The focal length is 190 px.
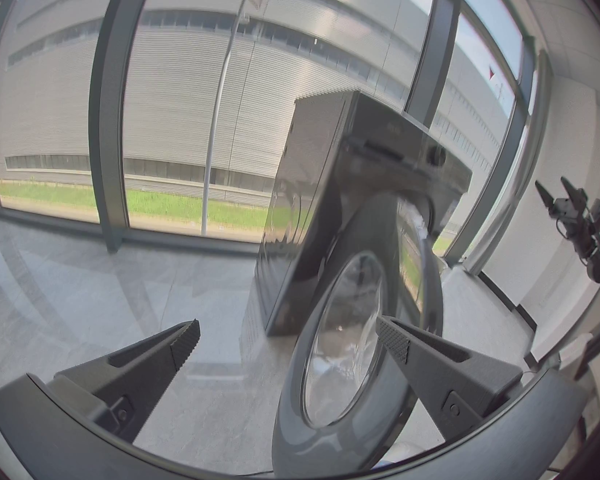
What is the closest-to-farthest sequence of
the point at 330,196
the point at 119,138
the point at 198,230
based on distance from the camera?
the point at 330,196
the point at 119,138
the point at 198,230

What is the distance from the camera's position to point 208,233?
0.987m

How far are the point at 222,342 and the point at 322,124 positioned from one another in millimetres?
790

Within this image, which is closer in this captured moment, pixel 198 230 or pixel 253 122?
pixel 253 122

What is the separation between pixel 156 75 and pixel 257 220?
0.881m

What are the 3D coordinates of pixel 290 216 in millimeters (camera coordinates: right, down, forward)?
(-28, -69, 554)

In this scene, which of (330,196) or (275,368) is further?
(275,368)

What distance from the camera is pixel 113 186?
2.050 feet

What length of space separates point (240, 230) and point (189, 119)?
0.627 m

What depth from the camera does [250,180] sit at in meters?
0.906

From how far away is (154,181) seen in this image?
0.760 metres

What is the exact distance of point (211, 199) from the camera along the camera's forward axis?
898 mm

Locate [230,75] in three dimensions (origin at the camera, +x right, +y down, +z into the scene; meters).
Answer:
(-0.285, -0.690, 0.592)

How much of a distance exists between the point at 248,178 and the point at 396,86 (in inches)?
37.40

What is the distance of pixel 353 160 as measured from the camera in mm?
364

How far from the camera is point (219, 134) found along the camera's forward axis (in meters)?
0.735

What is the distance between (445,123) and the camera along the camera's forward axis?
0.969 m
